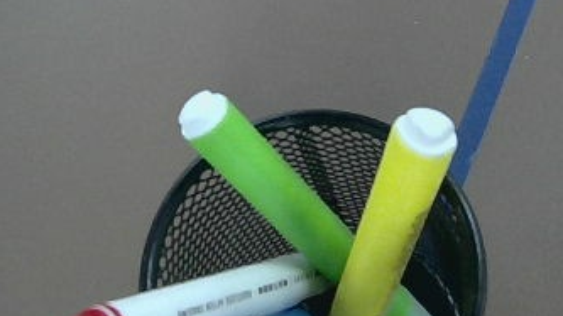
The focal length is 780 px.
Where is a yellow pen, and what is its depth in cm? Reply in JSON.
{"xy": [420, 144], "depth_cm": 17.9}
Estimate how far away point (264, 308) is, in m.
0.202
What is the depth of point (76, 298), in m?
0.316
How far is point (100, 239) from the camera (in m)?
0.327
